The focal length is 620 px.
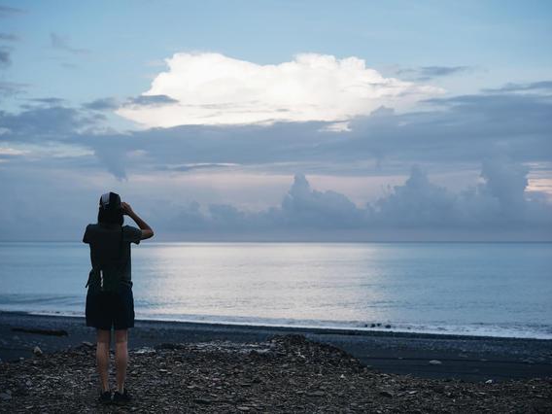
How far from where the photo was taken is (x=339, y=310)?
141 ft

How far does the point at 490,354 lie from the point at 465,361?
255cm

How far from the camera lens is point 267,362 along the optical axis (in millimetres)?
13077

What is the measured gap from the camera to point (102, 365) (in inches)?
350

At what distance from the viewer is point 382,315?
40396mm

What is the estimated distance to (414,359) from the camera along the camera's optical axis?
18638mm

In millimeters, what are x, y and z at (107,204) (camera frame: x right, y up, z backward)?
(-2323, 32, -8477)

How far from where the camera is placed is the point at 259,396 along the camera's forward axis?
1019 centimetres

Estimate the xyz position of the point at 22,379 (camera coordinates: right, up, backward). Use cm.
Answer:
(-440, -300, -1068)

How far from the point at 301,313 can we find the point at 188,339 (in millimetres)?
17951

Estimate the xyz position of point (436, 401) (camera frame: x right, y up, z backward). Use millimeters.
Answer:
(2640, -3199, -10117)

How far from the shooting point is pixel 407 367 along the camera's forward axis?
54.9ft

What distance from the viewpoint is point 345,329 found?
1140 inches

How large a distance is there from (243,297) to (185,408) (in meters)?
43.5

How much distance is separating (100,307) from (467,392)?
6.47 metres

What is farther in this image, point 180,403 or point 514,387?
point 514,387

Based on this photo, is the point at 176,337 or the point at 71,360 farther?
the point at 176,337

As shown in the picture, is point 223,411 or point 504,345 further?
point 504,345

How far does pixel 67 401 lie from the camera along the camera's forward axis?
9.39m

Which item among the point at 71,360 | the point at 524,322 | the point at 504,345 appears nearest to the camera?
the point at 71,360

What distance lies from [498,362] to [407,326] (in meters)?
15.4

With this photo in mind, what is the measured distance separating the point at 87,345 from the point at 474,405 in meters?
9.08

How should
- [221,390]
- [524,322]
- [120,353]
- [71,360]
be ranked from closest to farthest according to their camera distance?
[120,353]
[221,390]
[71,360]
[524,322]
